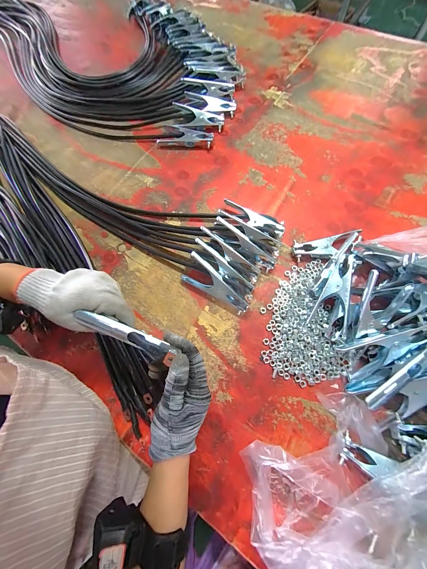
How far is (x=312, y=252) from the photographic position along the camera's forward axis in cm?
41.7

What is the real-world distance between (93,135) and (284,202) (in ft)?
1.753

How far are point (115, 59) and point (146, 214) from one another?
2.172 ft

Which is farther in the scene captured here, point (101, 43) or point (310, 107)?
point (101, 43)

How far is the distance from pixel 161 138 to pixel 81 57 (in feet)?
1.787

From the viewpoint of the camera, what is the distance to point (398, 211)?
45.7 cm

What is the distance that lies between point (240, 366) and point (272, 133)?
1.820 ft

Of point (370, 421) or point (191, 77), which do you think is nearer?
point (370, 421)

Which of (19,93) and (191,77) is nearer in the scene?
(191,77)

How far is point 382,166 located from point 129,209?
22.57 inches

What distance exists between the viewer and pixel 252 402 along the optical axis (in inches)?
13.87

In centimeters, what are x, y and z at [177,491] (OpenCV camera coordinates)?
(-3.9, 22.7, 24.3)

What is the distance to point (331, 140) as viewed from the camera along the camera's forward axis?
537mm

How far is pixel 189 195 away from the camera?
1.651ft

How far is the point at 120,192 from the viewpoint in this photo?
0.518 metres

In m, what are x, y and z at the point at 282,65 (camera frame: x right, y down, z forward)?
(0.199, -0.635, 0.645)

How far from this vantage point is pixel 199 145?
0.550 meters

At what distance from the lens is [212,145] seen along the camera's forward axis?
0.547 metres

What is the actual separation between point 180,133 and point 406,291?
583mm

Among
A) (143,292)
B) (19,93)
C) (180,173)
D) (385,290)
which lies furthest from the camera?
(19,93)

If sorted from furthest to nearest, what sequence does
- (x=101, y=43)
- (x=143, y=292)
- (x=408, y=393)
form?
(x=101, y=43)
(x=143, y=292)
(x=408, y=393)

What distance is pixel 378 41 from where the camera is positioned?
659 millimetres

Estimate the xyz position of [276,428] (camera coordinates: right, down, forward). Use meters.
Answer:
(0.096, 0.220, 0.339)
